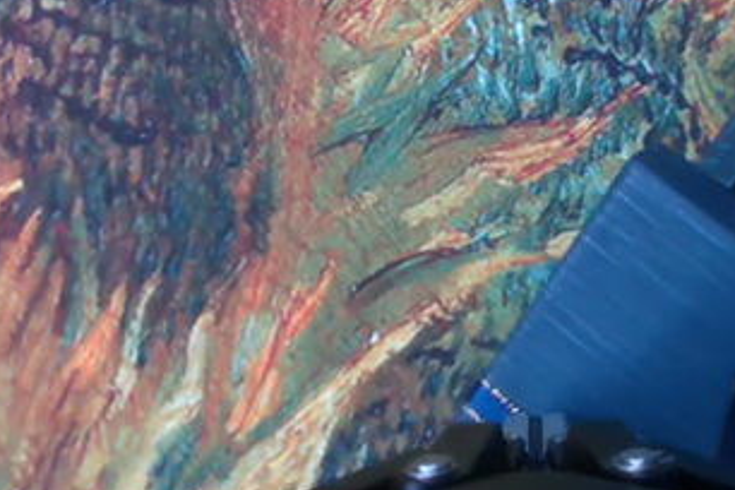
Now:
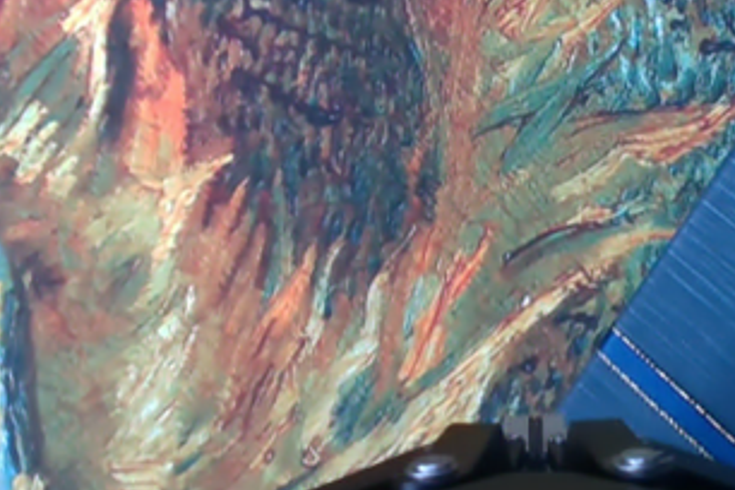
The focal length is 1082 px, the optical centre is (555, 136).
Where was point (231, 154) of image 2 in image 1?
[20, 180]
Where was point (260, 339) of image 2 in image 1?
[61, 394]
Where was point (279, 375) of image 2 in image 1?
[85, 434]
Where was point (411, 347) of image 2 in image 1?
[242, 395]
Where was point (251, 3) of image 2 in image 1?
[41, 3]
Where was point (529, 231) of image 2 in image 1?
[377, 260]
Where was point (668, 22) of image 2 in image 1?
[530, 28]
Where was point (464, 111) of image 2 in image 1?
[302, 127]
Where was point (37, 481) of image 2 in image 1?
out of view
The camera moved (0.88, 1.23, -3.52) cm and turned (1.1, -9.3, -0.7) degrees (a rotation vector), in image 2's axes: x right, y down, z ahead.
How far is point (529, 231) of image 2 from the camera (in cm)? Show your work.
Match in image 1: (377, 260)
Lens distortion: small
Corrected for the turn = (377, 260) rotated by (-1.1, 9.3, 0.7) degrees = (552, 278)
Disparity in y = 278 − 231 = 47 px
Pixels from centre = 278 − 136 = 142 px
Depth = (focal length × move down − pixels from centre × move ahead) / disparity = (1082 × 1.23 − 142 × (-3.52)) / 47 = (1330.86 − (-499.84)) / 47 = 1830.7 / 47 = 39.0 cm
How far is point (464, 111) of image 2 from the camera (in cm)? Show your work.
Match in image 1: (302, 127)
Lens distortion: small
Corrected for the turn = (302, 127) rotated by (-1.1, 9.3, 0.7) degrees = (482, 146)
Disparity in y = 146 − 111 = 35 px
Pixels from centre = 146 − 136 = 10 px
Depth = (focal length × move down − pixels from centre × move ahead) / disparity = (1082 × 1.23 − 10 × (-3.52)) / 35 = (1330.86 − (-35.2)) / 35 = 1366.06 / 35 = 39.0 cm
